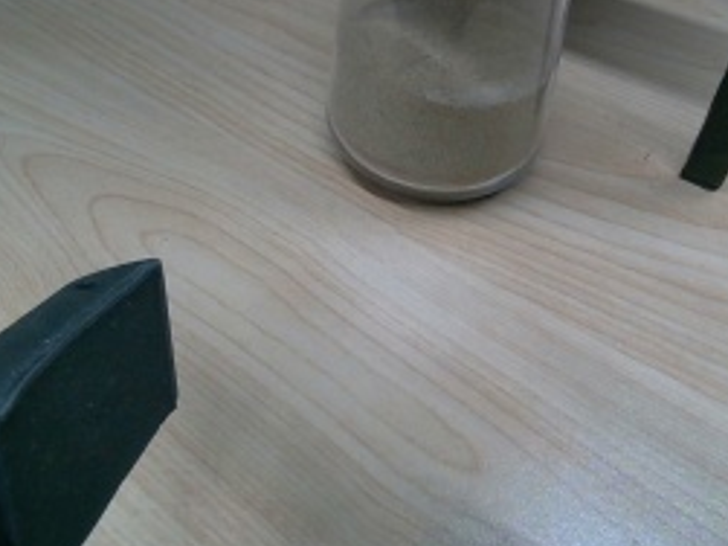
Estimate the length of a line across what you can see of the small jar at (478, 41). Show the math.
True span ≈ 5.1 cm
Edges: (337, 22), (562, 53)
Apparent span = √((562 − 337)² + (53 − 22)²) = 227 px
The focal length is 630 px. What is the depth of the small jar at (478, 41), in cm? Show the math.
Depth = focal length × true span ÷ apparent span = 630 × 5.1 ÷ 227 = 14.2 cm
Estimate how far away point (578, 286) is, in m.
0.143
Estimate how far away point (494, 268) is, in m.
0.144
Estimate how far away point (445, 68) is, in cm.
13.2
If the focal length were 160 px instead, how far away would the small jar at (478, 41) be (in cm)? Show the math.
Depth = focal length × true span ÷ apparent span = 160 × 5.1 ÷ 227 = 3.6 cm
